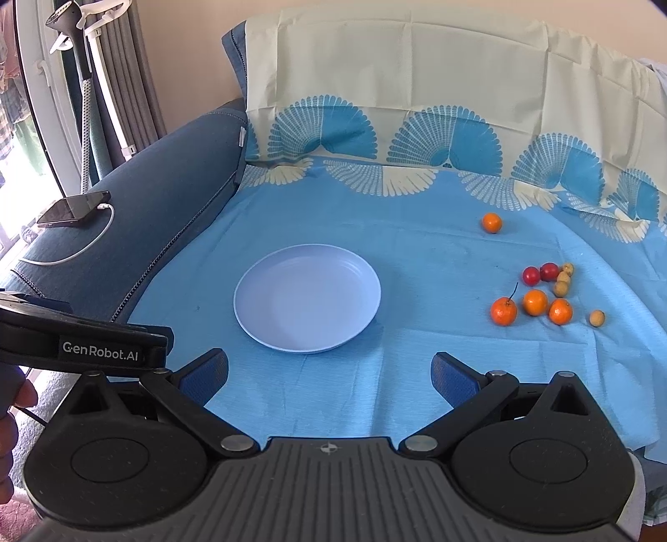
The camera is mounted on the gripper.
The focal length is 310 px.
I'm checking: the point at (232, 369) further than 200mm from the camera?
yes
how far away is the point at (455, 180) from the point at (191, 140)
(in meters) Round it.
0.56m
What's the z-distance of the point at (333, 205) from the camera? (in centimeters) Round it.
59cm
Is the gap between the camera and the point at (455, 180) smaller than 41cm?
no
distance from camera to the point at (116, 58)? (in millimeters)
616mm
